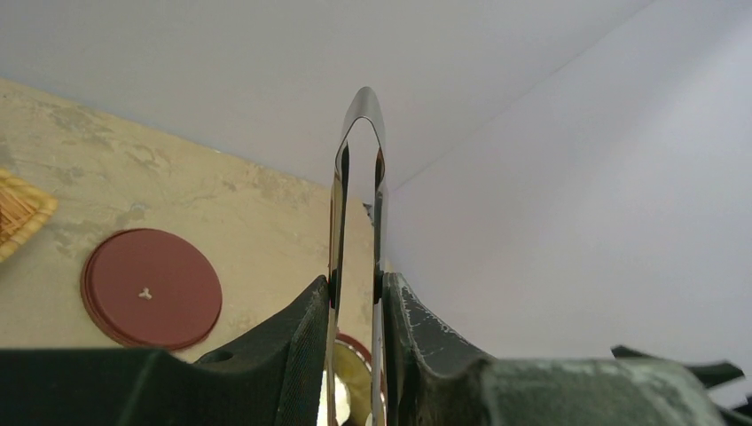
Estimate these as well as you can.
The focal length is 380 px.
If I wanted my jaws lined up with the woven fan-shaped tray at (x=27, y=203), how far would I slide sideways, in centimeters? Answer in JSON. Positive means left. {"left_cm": 29}
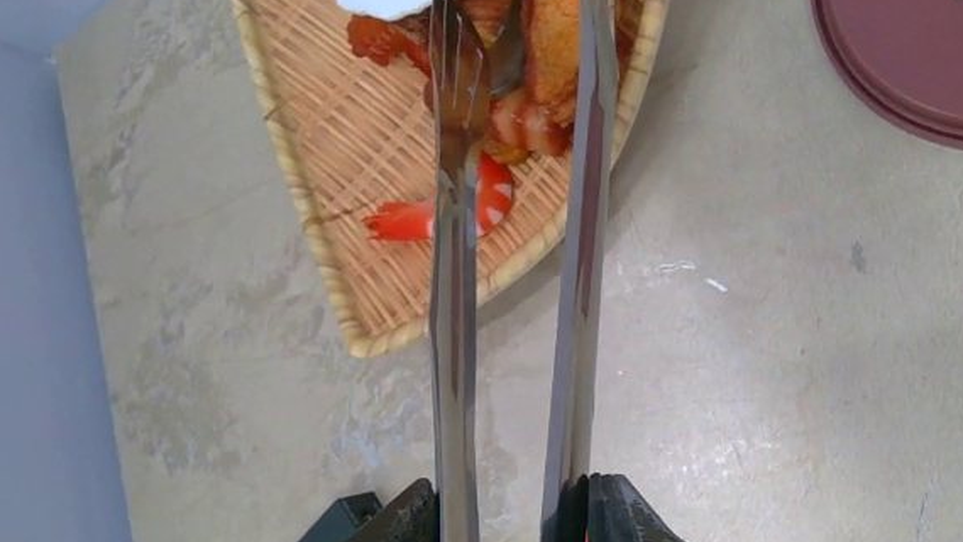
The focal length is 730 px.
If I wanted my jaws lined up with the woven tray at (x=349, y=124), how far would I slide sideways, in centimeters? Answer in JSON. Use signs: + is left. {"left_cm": 10}
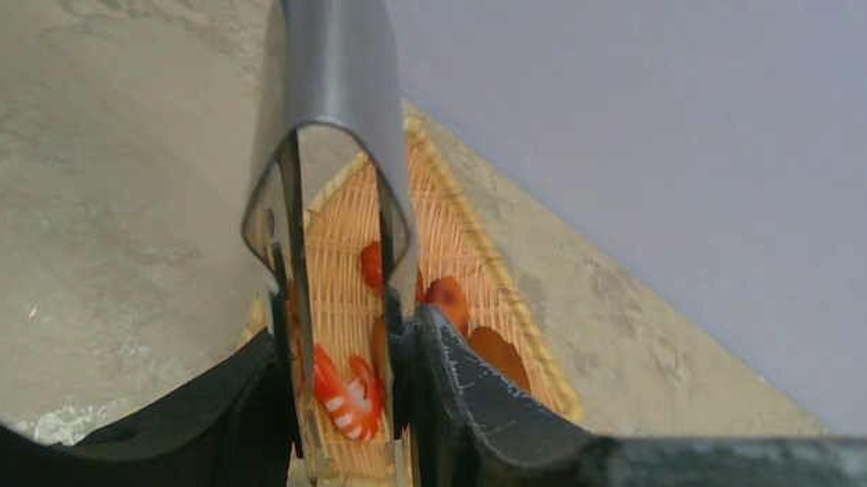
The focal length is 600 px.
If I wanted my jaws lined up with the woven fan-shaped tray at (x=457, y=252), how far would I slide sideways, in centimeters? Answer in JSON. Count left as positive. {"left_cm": -5}
